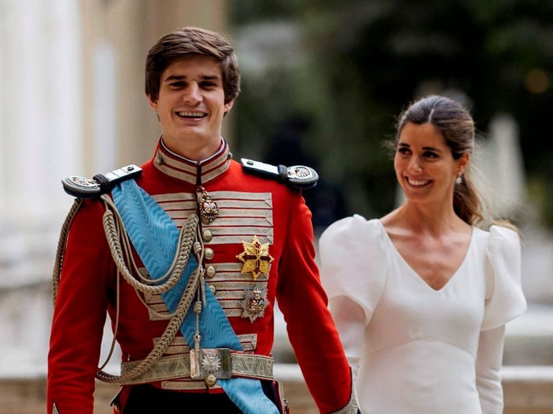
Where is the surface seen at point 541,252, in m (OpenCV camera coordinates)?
(4.05, 0.70, 37.79)

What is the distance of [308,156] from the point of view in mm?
50560

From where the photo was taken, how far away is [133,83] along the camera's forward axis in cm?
4076

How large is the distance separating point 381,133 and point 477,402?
130 ft

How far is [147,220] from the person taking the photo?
6.45 metres

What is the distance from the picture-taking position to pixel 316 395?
6.78 metres

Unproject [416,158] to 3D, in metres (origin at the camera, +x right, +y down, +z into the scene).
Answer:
(0.43, -0.15, 7.62)

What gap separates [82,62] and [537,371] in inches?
872

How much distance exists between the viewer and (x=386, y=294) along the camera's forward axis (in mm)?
7553

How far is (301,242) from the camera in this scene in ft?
22.1

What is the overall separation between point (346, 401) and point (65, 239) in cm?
91

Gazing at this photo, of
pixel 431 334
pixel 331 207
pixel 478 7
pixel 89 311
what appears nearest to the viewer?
pixel 89 311

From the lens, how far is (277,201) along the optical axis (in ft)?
22.0

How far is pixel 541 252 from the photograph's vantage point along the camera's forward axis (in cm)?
3779

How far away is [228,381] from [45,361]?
64.8 ft

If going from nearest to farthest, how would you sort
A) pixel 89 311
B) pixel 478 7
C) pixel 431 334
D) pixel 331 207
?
pixel 89 311, pixel 431 334, pixel 331 207, pixel 478 7

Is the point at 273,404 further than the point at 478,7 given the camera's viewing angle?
No

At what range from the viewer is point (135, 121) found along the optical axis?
42015 mm

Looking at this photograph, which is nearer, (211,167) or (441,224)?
(211,167)

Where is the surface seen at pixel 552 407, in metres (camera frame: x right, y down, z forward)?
(1.08, 0.78, 9.67)

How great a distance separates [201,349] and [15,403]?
3.34m

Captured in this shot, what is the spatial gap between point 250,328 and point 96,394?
3.05m
